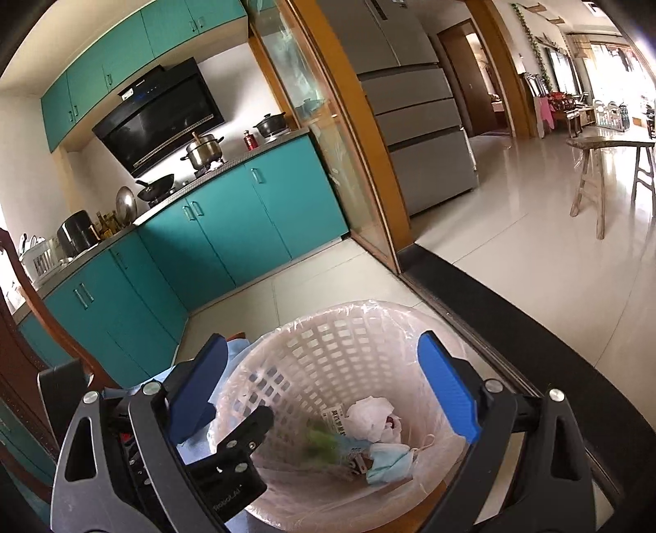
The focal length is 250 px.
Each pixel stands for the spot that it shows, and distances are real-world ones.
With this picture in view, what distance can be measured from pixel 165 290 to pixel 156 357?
1.706 ft

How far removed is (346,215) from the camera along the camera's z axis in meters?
1.619

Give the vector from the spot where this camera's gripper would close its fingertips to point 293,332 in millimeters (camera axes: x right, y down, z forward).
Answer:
(-45, 55, 209)

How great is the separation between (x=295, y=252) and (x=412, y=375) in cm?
141.1

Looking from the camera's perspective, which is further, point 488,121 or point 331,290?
point 488,121

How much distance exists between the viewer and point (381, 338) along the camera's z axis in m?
0.326

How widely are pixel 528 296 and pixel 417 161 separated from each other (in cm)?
107.8

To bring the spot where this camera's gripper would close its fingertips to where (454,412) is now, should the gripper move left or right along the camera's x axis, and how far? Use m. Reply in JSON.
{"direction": "right", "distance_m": 0.046}

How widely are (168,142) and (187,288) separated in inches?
44.66

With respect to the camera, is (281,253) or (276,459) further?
(281,253)

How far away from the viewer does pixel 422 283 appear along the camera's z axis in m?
1.036

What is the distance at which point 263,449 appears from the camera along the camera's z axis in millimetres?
255

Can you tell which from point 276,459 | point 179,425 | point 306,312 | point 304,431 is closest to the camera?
point 179,425

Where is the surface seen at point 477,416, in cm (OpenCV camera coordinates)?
(4.9, 4.8, 5.9)

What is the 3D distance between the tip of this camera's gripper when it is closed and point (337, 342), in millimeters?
234

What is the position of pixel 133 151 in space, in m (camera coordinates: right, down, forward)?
(-1.472, -0.885, 1.374)

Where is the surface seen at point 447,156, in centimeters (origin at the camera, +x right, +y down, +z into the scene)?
(83.9, -75.6, 147.2)

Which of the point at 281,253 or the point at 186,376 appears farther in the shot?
the point at 281,253

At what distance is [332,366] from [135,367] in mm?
1057

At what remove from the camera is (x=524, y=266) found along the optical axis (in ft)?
2.787

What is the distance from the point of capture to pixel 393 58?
1136 mm

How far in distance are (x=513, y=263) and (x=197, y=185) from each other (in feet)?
5.679

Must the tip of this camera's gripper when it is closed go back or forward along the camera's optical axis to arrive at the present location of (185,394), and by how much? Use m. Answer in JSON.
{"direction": "back", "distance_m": 0.058}

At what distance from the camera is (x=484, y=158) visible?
2209mm

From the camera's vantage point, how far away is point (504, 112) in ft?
9.456

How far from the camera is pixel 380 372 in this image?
13.97 inches

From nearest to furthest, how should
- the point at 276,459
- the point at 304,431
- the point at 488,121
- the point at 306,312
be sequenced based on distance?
the point at 276,459, the point at 304,431, the point at 306,312, the point at 488,121
